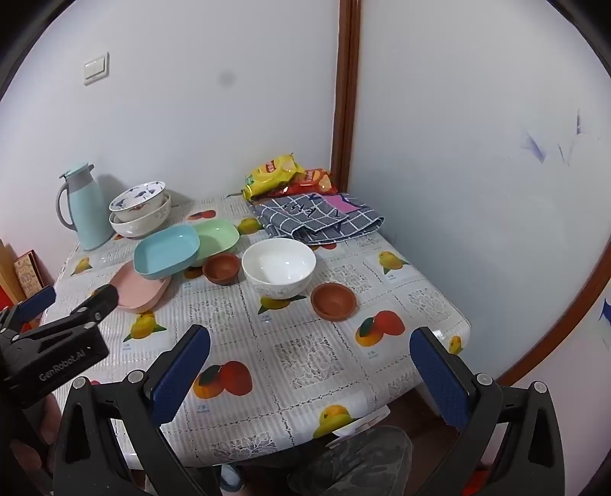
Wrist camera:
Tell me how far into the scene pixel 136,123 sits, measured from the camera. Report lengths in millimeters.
456 millimeters from the camera.
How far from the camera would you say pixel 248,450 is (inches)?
The camera is 8.2 inches from pixel 248,450.
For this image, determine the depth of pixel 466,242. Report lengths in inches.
It's roughly 18.0 inches from the lens.
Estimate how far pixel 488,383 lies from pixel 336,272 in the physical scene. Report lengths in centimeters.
Around 39.1 centimeters.
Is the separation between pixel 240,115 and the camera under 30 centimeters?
no
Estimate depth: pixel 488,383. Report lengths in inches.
That's 2.3 inches.
